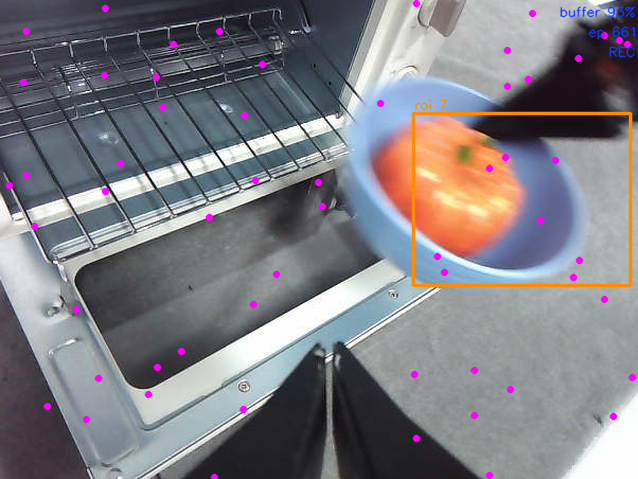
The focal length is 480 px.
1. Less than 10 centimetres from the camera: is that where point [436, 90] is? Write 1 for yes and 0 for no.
0
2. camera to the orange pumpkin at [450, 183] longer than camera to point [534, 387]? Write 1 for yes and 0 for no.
0
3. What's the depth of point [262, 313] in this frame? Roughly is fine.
about 35 centimetres
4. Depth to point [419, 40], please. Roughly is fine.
about 37 centimetres
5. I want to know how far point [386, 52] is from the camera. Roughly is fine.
about 37 centimetres
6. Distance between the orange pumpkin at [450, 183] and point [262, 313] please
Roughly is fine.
about 17 centimetres
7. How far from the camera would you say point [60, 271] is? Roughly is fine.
about 29 centimetres
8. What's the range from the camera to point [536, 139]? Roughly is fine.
about 29 centimetres
